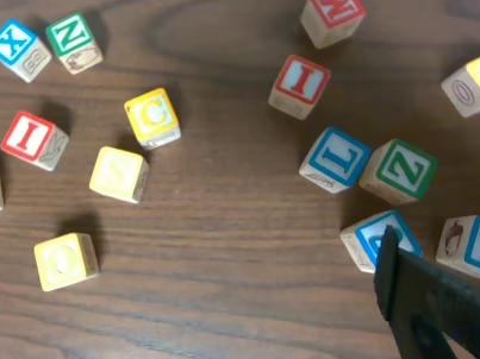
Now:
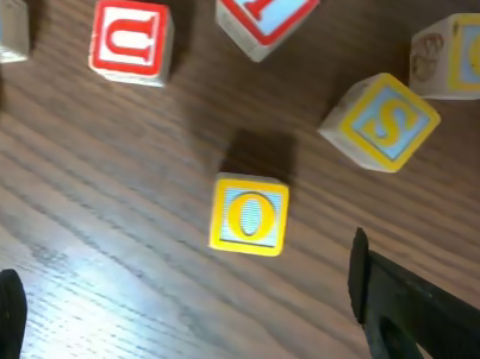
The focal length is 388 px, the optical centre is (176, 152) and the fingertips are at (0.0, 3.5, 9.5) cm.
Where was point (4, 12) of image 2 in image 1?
out of view
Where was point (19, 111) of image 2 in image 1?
out of view
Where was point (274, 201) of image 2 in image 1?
[70, 245]
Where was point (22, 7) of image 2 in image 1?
out of view
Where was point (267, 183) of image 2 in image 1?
[64, 237]
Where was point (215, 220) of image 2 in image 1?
[41, 274]
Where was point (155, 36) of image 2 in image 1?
out of view
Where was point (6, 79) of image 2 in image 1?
out of view
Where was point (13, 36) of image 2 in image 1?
out of view
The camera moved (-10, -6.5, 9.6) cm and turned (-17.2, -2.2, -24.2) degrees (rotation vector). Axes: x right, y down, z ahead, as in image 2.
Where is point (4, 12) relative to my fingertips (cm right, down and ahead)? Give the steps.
Same point in image 1: out of view, so can't triangulate
Depth ≈ 17.0 cm
Right of the camera = (x − centre x) × depth / focal length = (4 − 176) × 17.0 / 388 = -7.5 cm
Down from the camera = (y − centre y) × depth / focal length = (12 − 152) × 17.0 / 388 = -6.1 cm
Offset = (right, down, depth) − fingertips = (-7.5, -6.1, 17.0) − (0.0, 3.5, 9.5) = (-7.5, -9.6, 7.5) cm
Between the fingers? no
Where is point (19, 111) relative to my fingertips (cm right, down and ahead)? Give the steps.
Same point in image 1: out of view, so can't triangulate
Depth ≈ 19.6 cm
Right of the camera = (x − centre x) × depth / focal length = (19 − 176) × 19.6 / 388 = -7.9 cm
Down from the camera = (y − centre y) × depth / focal length = (111 − 152) × 19.6 / 388 = -2.1 cm
Offset = (right, down, depth) − fingertips = (-7.9, -2.1, 19.6) − (0.0, 3.5, 9.5) = (-7.9, -5.6, 10.1) cm
Between the fingers? no
